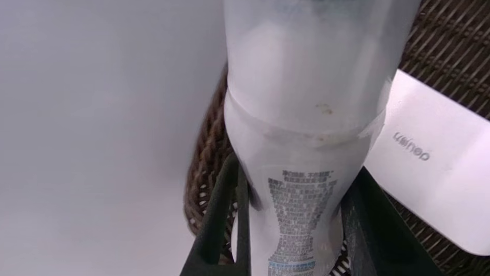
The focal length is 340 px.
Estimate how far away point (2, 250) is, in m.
0.216
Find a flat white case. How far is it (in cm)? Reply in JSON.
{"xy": [461, 186], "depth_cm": 17.4}
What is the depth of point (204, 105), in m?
0.212
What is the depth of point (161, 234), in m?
0.280
